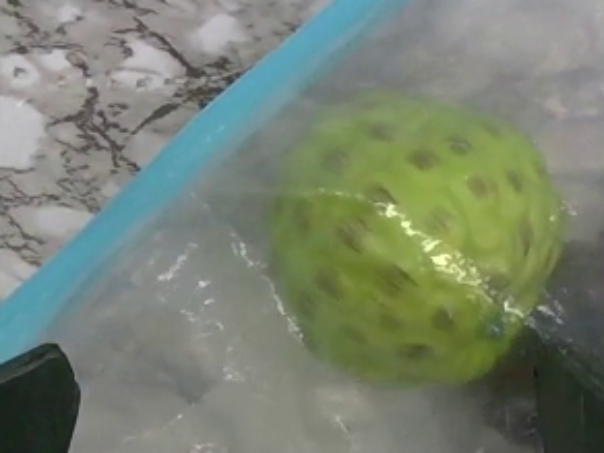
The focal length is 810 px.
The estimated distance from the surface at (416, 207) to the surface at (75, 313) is 0.107 meters.
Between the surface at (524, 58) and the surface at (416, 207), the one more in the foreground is the surface at (416, 207).
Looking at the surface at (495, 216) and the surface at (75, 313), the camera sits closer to the surface at (495, 216).
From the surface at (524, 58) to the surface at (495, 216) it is 0.111 meters.
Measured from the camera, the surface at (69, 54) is 0.239 meters away.
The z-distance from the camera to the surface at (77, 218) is 0.232 meters.
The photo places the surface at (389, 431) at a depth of 0.239 meters.
